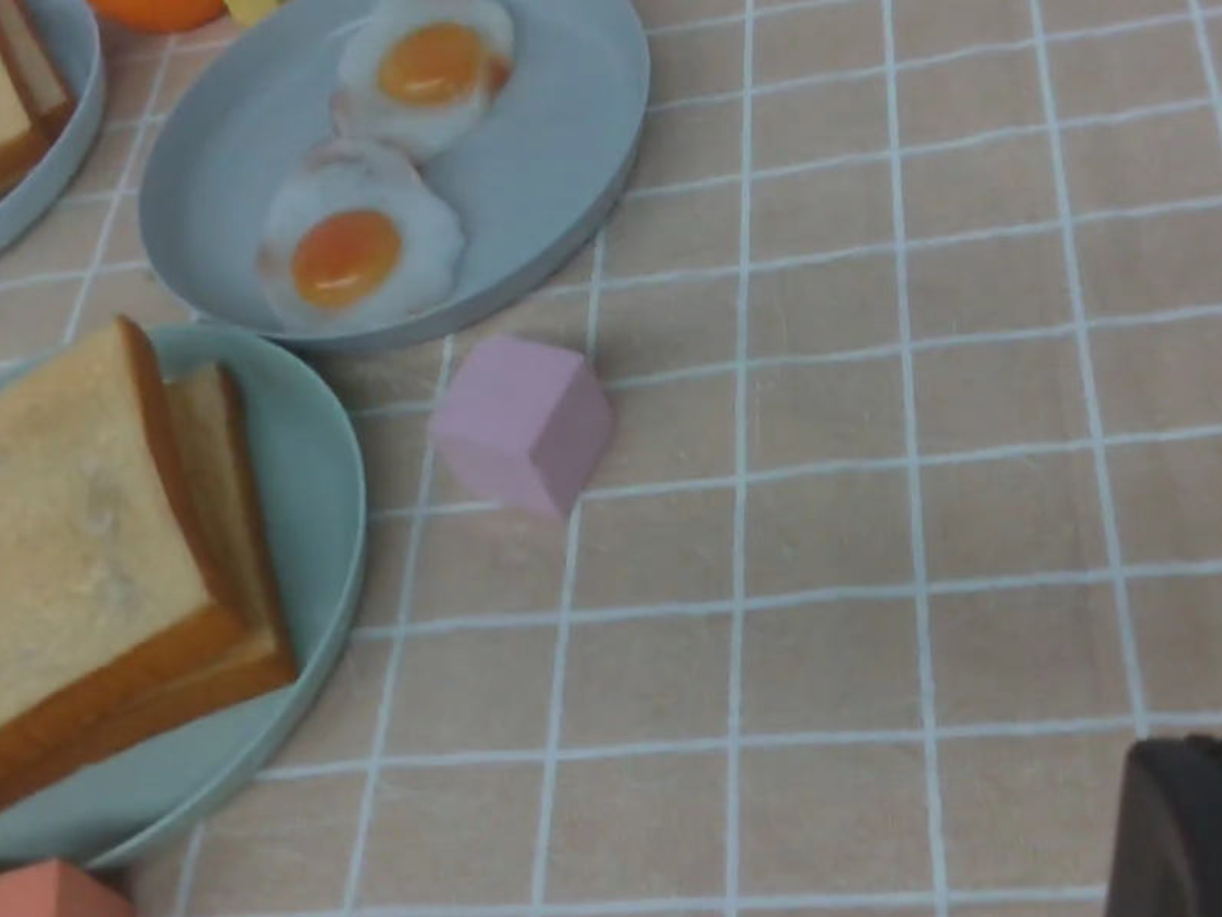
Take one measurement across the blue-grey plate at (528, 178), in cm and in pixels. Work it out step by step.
Real size ~ 18.6 cm
Edges: (158, 272), (642, 30)
Size in the image = sqrt((642 - 158)**2 + (272 - 30)**2) = 541 px
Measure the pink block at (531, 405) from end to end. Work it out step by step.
Real size ~ 4.9 cm
Edges: (486, 497), (561, 348)
Size in the image = sqrt((561 - 486)**2 + (497 - 348)**2) = 167 px
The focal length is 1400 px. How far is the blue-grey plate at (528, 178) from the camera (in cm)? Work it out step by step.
Distance from the camera = focal length * real size / size in the image = 1400 * 18.6 / 541 = 48.1 cm
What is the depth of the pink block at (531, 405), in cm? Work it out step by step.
Distance from the camera = focal length * real size / size in the image = 1400 * 4.9 / 167 = 41.1 cm
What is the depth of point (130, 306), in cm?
49.7
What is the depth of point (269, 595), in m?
0.391
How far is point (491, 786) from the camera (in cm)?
35.8
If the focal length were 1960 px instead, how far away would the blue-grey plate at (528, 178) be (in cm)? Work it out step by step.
Distance from the camera = focal length * real size / size in the image = 1960 * 18.6 / 541 = 67.4 cm
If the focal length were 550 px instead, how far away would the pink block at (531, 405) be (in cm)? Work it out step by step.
Distance from the camera = focal length * real size / size in the image = 550 * 4.9 / 167 = 16.1 cm
